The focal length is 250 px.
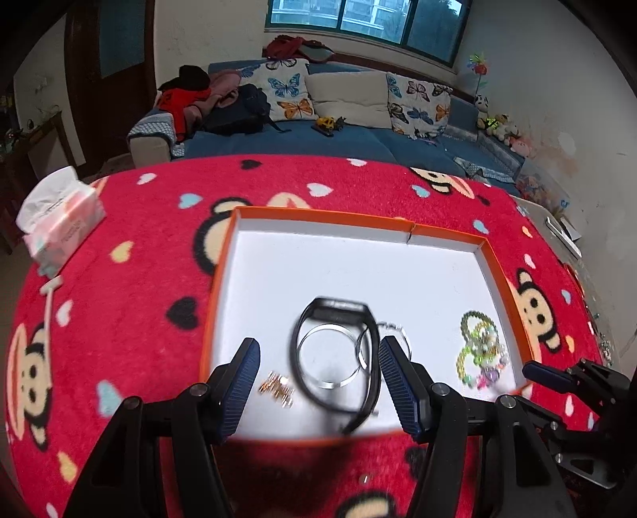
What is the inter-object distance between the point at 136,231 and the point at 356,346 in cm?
26.6

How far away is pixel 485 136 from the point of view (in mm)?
1523

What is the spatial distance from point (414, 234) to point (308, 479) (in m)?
0.250

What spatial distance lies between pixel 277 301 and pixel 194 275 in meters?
0.083

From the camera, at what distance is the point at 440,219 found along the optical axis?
305 millimetres

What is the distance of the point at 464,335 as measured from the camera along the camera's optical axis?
20.8 cm

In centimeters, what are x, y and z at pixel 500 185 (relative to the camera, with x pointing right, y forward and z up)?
(121.3, 122.6, 61.8)

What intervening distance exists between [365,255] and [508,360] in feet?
0.660

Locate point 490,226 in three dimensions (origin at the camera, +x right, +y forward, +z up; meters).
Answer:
(0.282, 0.327, 0.084)

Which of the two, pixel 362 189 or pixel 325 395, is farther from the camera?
pixel 362 189

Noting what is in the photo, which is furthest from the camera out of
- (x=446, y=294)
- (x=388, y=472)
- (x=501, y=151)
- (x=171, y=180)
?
(x=501, y=151)

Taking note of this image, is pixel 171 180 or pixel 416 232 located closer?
pixel 416 232

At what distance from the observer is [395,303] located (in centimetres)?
21.5

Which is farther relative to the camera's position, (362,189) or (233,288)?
(362,189)

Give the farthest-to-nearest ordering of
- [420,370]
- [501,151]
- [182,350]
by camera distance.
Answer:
[501,151] → [182,350] → [420,370]

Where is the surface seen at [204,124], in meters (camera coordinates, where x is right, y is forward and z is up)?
(-0.591, 0.983, 0.788)

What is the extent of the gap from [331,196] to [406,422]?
0.270 metres

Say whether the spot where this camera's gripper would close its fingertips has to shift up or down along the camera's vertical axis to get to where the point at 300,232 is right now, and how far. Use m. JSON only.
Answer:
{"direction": "up", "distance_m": 0.080}

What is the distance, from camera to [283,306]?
0.197m

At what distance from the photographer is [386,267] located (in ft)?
0.778

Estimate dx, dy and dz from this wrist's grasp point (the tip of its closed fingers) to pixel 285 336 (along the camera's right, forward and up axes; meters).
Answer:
(-0.026, 0.053, -0.010)

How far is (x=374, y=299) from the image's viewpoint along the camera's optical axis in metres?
0.215

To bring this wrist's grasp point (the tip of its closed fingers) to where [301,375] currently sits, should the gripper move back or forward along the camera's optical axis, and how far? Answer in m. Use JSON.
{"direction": "forward", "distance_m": 0.033}

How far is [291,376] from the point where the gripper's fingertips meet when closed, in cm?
5.6

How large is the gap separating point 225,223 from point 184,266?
66mm

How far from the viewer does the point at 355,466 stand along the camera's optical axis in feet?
0.444

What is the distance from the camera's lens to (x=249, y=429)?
0.140m
